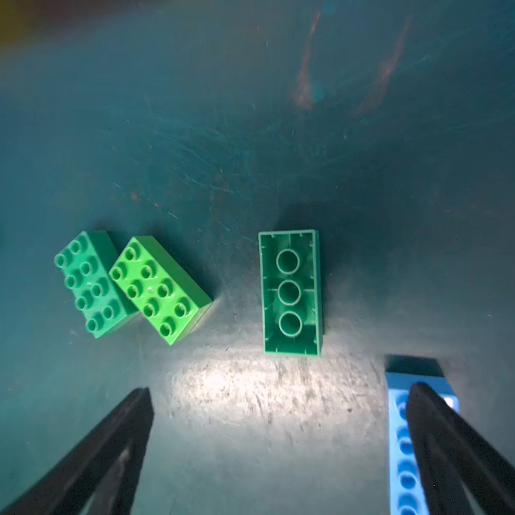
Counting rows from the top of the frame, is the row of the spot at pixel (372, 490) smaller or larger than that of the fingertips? Larger.
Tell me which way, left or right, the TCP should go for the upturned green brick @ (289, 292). Right.
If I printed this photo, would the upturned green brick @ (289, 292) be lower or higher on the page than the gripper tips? Higher.
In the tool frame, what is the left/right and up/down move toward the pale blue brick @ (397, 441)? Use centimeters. Right by 7cm; down by 6cm.
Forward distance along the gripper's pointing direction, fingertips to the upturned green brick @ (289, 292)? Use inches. About 3in.
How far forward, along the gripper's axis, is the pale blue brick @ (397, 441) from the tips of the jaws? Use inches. About 1in.
